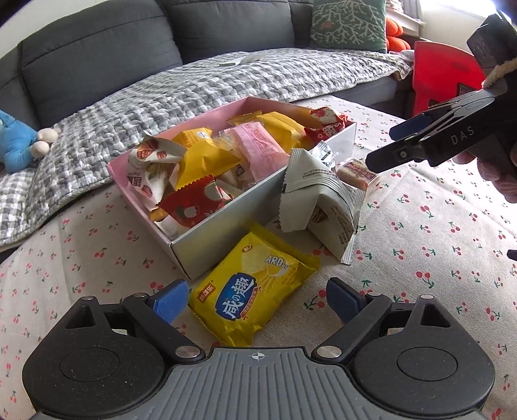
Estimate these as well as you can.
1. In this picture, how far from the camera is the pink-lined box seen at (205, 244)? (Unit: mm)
Close to 174 mm.
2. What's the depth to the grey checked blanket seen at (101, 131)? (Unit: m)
The camera is 0.319 m from the grey checked blanket seen at (101, 131).
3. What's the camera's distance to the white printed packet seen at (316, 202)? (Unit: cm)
Roughly 17.2 cm from the viewpoint.
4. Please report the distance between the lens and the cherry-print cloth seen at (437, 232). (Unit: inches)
It's 7.4 in away.
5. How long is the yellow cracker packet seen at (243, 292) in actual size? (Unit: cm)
I'd say 7.8 cm.
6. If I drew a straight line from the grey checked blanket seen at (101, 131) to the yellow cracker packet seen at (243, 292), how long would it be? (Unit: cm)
About 36.3 cm.
